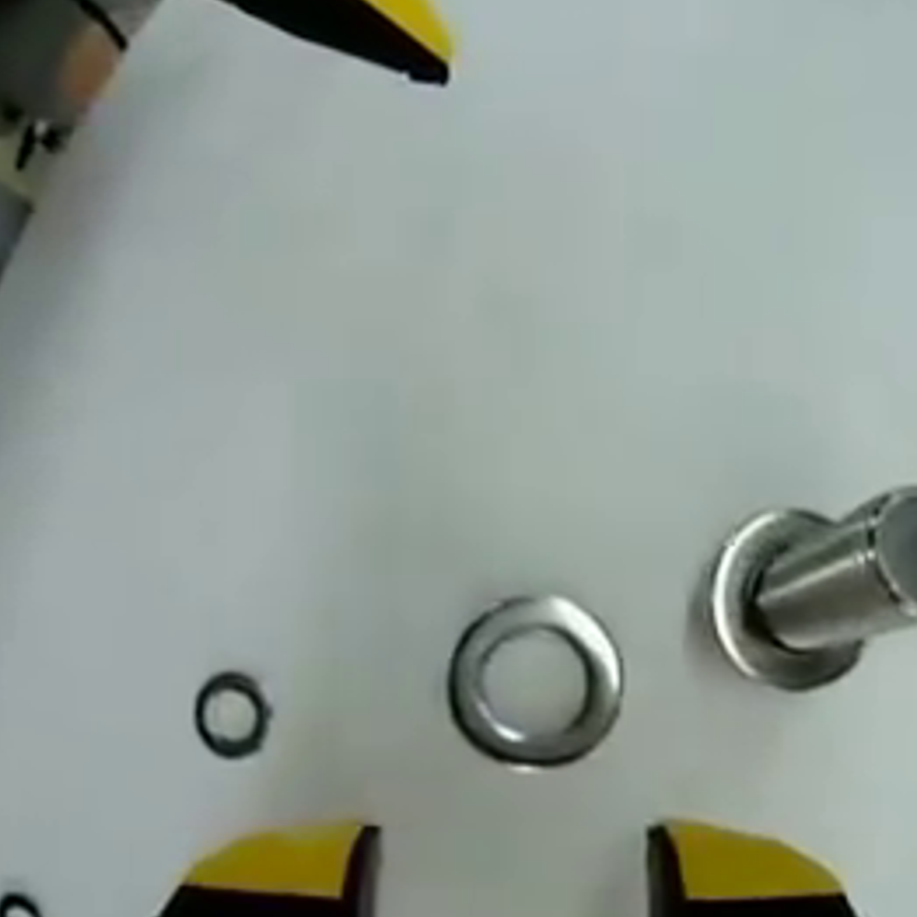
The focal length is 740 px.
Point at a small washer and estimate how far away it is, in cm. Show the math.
Location: (530, 743)
Edges: (449, 682), (621, 682)
Size in the image = 621 - 449 = 172 px
Real size ≈ 3.5 cm
Distance from the camera = focal length × real size / size in the image = 740 × 3.5 / 172 = 15.1 cm
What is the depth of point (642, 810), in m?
0.139
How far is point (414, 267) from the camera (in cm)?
17.4
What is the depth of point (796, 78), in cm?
18.5
